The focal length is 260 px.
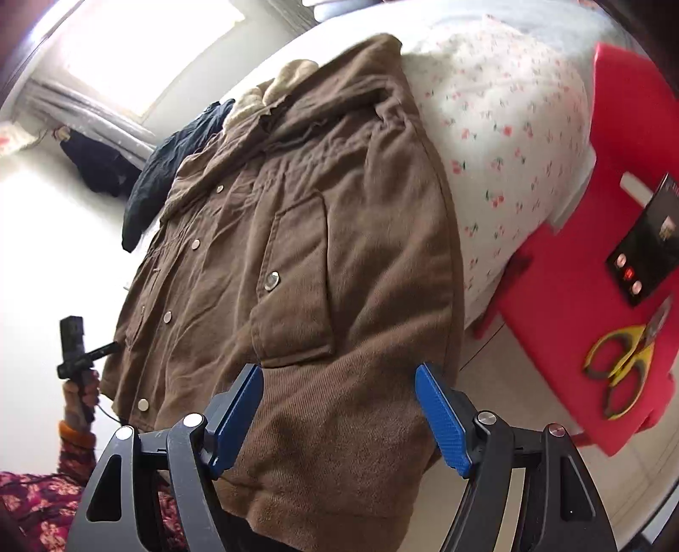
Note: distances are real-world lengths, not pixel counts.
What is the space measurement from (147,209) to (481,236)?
0.863 m

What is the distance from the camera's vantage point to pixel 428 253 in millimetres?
143

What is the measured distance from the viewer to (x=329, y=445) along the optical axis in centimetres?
12.0

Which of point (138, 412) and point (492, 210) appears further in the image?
point (138, 412)

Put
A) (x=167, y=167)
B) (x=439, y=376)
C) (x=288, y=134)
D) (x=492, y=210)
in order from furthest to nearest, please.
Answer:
(x=167, y=167) → (x=288, y=134) → (x=492, y=210) → (x=439, y=376)

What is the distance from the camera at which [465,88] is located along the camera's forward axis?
200 millimetres

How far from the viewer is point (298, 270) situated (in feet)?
0.600

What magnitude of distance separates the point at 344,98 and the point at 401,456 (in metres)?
0.344

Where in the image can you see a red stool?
(599, 264)

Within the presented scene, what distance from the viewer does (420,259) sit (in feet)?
0.468

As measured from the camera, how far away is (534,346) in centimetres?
23.0

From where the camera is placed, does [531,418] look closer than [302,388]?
No

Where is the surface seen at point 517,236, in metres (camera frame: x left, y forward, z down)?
(-0.159, 0.193, -0.054)

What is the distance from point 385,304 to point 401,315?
1.1 cm

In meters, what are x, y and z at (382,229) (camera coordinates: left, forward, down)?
(-0.027, 0.165, -0.043)

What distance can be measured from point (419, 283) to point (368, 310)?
33 mm

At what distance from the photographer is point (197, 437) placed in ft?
0.212

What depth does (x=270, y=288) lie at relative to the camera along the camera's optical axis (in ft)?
0.629
